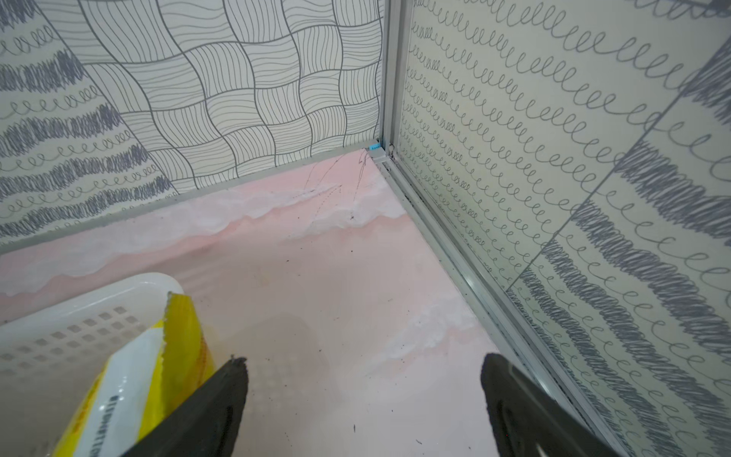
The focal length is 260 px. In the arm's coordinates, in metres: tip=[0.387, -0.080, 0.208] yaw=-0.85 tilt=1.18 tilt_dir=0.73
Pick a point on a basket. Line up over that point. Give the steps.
Basket: pixel (80, 313)
Where the gripper would land: (365, 425)
Error right in the image: about -0.220 m
Error up in the image: about 0.054 m
Image right, in the arm's axes = (cos(yaw), sin(yaw)) = (cos(-0.85), sin(-0.85)) = (0.660, -0.751)
Image up, in the arm's axes = (-sin(yaw), cos(yaw)) = (0.751, 0.660)
Move = error right * image right + error up * image up = -0.220 * (0.660, -0.751) + 0.054 * (0.751, 0.660) = (-0.105, 0.201) m
Goal = tip + move = (0.387, -0.080) + (-0.105, 0.201) = (0.282, 0.121) m
Distance to move = sqrt((-0.105)^2 + 0.201^2) = 0.227 m
Lined up to begin with (within 0.02 m)? 0.227 >= 0.02, so no
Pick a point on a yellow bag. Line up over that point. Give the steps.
Yellow bag: pixel (158, 364)
Where the gripper would land: (365, 425)
Error right in the image: about -0.081 m
Error up in the image: about 0.002 m
Image right, in the arm's axes = (cos(yaw), sin(yaw)) = (cos(-0.85), sin(-0.85)) = (0.660, -0.751)
Image up, in the arm's axes = (-sin(yaw), cos(yaw)) = (0.751, 0.660)
Move = error right * image right + error up * image up = -0.081 * (0.660, -0.751) + 0.002 * (0.751, 0.660) = (-0.052, 0.062) m
Goal = tip + move = (0.387, -0.080) + (-0.052, 0.062) = (0.335, -0.018) m
Distance to move = sqrt((-0.052)^2 + 0.062^2) = 0.081 m
Lined up to begin with (within 0.02 m)? 0.081 >= 0.02, so no
